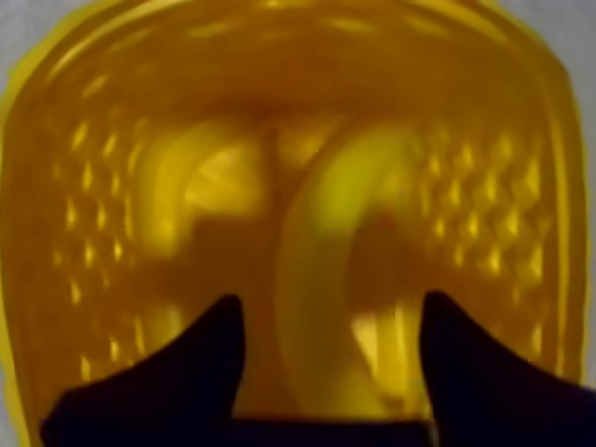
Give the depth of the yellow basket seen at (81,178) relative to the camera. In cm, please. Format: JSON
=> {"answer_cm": 15.9}
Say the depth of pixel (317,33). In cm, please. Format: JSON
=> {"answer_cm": 15.7}
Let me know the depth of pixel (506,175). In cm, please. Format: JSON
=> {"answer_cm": 15.7}
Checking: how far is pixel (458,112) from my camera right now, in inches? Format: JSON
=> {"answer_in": 6.8}
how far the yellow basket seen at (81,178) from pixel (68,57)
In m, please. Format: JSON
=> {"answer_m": 0.052}
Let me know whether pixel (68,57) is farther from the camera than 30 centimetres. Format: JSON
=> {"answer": false}
